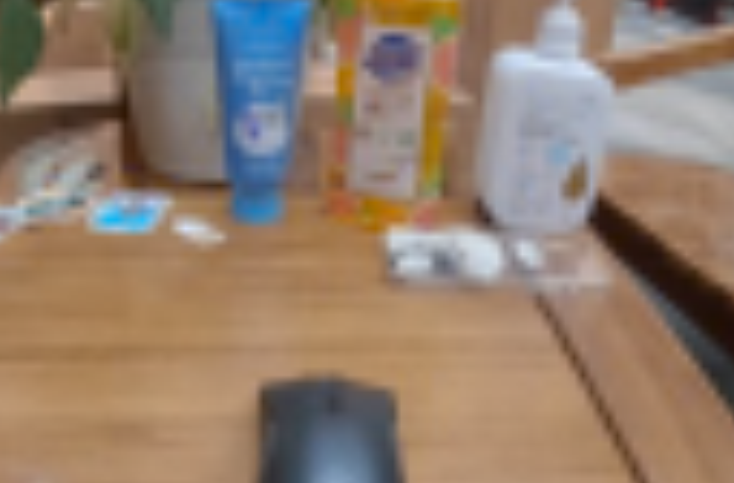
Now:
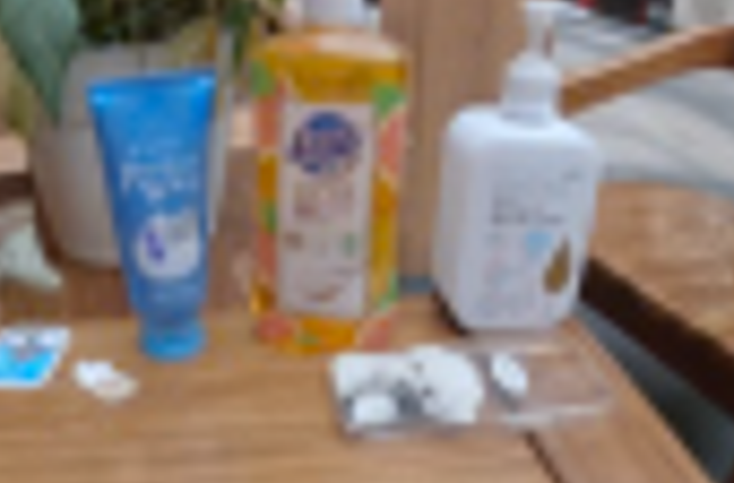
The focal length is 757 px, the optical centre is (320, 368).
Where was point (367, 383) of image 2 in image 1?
[411, 247]
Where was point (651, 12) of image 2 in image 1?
[722, 14]
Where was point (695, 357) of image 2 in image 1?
[713, 311]
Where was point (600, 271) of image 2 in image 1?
[633, 227]
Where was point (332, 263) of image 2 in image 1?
[391, 152]
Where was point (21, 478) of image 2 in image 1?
[127, 291]
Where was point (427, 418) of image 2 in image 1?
[457, 273]
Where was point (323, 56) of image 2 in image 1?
out of view
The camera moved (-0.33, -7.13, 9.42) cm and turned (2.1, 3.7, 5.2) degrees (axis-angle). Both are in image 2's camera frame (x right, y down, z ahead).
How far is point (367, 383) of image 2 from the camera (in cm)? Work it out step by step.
Same point in image 1: (411, 247)
Lens distortion: small
Corrected for the turn = (411, 247) rotated by (-2.1, -3.7, -5.2) degrees = (351, 270)
Shift in y = 270 - 383 = -113 px
Pixels from centre = 270 - 368 = -98 px
Depth = (focal length * move down - pixels from centre * move ahead) / shift = (757 * (-7.13) - (-98) * 9.42) / (-113) = (-5397.41 - (-923.16)) / (-113) = -4474.25 / (-113) = 39.6 cm
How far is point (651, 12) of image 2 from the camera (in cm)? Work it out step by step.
Same point in image 1: (722, 14)
Lens distortion: too large to triangulate
Depth ~ 595.3 cm
